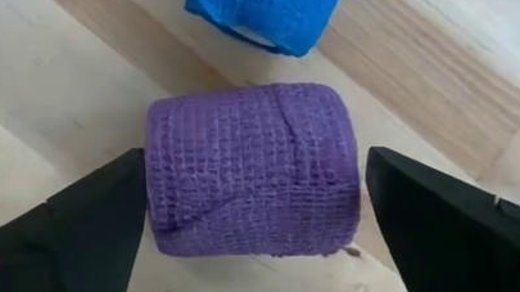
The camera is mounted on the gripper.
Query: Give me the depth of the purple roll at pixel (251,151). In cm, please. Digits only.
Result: 9.9
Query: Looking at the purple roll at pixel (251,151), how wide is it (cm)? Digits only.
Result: 5.0
